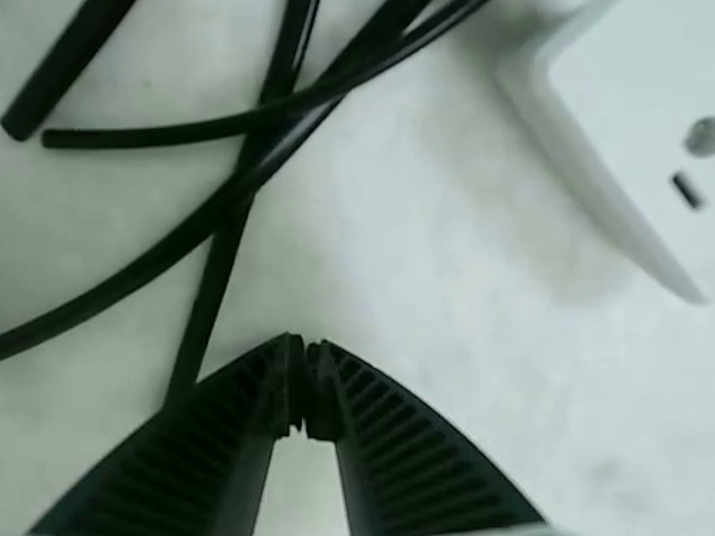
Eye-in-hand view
Would you say the spot at column 212, row 7 lies more than 5.3 cm from where the camera is?
A) No
B) Yes

B

Camera distance of the spot at column 687, row 408?
A) 14.2 cm
B) 8.1 cm

A

what is distance of the white outlet @ column 671, row 107 to the camera
A) 18.6 cm
B) 9.7 cm
C) 35.6 cm

B

What depth would a depth sensor at the camera report for the spot at column 143, row 16?
A) 19.7 cm
B) 6.2 cm
C) 11.1 cm
D) 35.0 cm

C

Length of the straight line joining the spot at column 687, row 408 and the spot at column 143, row 16?
A) 13.3 cm
B) 7.4 cm
C) 24.0 cm

A

Estimate how far from the lens the spot at column 71, row 257 is.
A) 12.4 cm
B) 3.7 cm
C) 2.0 cm
D) 6.7 cm

A

